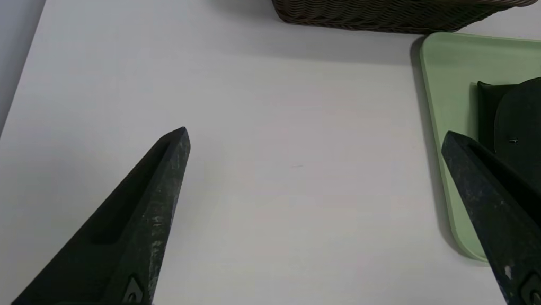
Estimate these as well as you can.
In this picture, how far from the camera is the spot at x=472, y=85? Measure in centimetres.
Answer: 38.6 cm
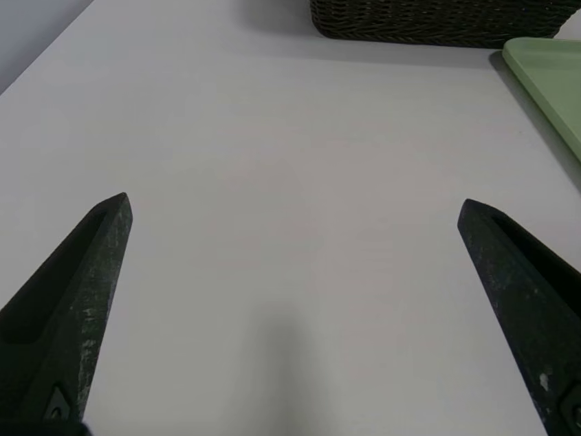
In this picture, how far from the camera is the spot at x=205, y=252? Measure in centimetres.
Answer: 23.1 cm
